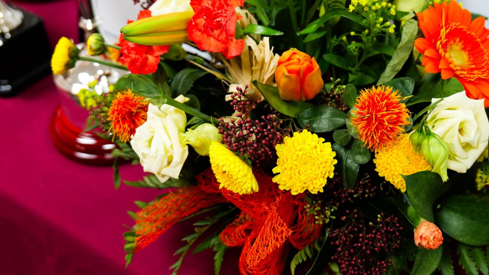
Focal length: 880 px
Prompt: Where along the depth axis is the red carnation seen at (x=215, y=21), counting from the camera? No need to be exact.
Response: about 0.71 meters

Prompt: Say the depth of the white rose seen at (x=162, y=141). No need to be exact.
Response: about 0.73 meters

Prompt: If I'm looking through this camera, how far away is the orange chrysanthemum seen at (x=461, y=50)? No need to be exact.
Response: about 0.70 meters

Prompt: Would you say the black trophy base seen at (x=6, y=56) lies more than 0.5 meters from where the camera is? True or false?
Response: true

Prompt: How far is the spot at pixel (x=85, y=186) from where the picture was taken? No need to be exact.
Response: about 0.94 meters

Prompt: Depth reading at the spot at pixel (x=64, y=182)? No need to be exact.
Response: about 0.95 meters

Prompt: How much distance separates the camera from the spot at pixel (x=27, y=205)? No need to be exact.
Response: about 0.92 meters

